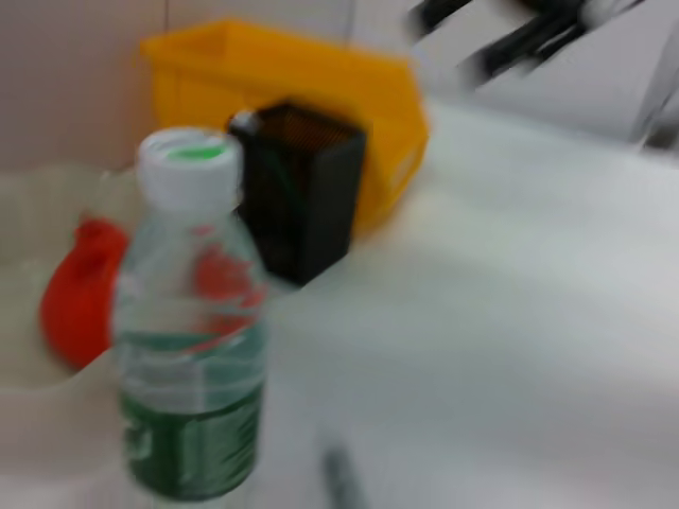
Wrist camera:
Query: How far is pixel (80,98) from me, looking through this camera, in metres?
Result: 0.507m.
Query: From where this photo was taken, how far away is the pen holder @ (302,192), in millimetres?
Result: 417mm.
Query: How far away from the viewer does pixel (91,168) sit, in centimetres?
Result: 54.8cm.
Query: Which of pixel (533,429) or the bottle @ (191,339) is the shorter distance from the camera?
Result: The bottle @ (191,339).
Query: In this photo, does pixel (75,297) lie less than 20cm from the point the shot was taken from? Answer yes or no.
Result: No.
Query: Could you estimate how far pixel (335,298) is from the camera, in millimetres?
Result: 463mm.
